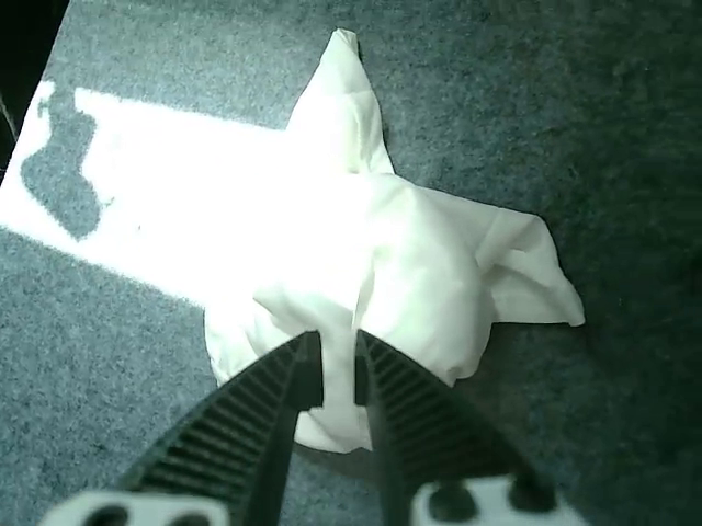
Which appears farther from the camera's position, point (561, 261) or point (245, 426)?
point (561, 261)

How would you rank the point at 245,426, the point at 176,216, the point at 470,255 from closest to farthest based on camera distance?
the point at 245,426
the point at 470,255
the point at 176,216

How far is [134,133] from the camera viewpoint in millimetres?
351

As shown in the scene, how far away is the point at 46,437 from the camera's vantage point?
33.3 cm

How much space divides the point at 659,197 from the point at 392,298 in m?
0.150

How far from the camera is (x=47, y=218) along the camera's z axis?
0.360 meters

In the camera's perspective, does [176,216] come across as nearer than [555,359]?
No

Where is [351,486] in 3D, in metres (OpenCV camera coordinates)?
(0.001, 0.124, 0.276)

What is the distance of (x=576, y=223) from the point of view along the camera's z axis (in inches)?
10.37

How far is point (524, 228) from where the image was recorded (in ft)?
0.841

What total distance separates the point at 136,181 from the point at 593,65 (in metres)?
0.295

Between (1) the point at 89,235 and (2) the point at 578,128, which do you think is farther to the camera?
(1) the point at 89,235

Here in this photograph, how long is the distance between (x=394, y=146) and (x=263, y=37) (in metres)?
0.123

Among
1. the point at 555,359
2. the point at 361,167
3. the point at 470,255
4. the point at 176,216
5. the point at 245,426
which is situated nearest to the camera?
the point at 245,426

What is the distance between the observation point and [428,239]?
0.766ft

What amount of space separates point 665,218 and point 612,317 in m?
0.057

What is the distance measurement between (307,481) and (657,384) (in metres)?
0.191

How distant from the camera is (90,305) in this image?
0.339 meters

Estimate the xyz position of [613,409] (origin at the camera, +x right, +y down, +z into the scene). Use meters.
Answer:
(0.132, 0.073, 0.247)

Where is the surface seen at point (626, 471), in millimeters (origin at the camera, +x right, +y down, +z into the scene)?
(135, 102, 242)

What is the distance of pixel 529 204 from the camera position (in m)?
0.270

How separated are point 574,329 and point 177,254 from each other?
9.58 inches

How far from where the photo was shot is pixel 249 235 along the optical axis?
314 millimetres
